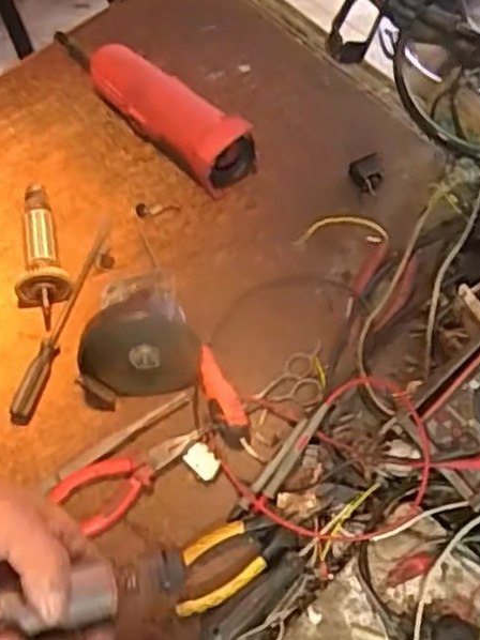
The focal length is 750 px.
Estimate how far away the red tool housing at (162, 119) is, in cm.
79.6
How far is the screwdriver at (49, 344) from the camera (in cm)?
73.3
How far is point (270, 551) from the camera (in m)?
0.632
